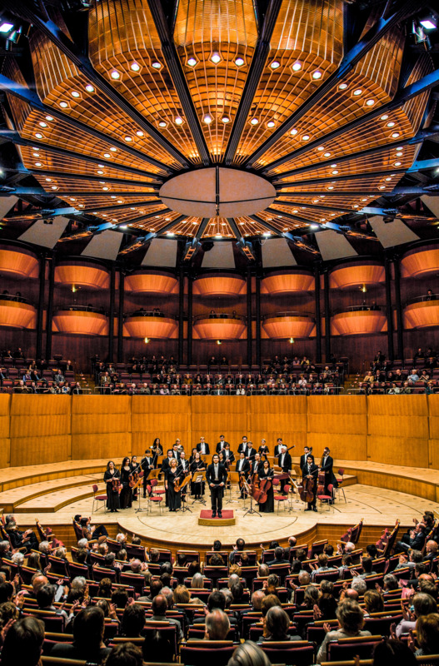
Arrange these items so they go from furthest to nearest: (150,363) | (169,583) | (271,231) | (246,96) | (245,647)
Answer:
(150,363) → (271,231) → (246,96) → (169,583) → (245,647)

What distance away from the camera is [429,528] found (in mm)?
7223

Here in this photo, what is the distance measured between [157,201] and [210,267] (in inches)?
377

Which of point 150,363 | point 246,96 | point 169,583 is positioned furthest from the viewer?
point 150,363

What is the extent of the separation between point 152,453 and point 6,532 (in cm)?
781

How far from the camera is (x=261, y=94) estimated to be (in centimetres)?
933

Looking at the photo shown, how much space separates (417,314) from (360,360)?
402 centimetres

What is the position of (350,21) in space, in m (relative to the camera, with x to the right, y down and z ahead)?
(2.29, -5.47, 8.20)

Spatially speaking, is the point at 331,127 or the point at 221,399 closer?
the point at 331,127

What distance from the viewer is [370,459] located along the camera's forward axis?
16281mm

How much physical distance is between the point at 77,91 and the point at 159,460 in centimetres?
1146

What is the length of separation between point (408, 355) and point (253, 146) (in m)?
13.7

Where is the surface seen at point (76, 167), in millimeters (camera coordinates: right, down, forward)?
(-3746, -4323, 12234)

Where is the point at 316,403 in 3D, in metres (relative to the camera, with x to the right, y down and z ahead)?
(3.64, 2.63, 17.47)

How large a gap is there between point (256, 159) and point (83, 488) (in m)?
10.2

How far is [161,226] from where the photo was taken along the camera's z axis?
1736 cm

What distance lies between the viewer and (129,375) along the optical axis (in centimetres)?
1975

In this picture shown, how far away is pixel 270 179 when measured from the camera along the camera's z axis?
12586 mm

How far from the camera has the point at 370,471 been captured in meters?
14.2

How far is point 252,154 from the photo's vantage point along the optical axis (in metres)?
11.4

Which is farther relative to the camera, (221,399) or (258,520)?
(221,399)

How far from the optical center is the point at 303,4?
24.8 feet

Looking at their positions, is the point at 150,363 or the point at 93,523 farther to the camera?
the point at 150,363
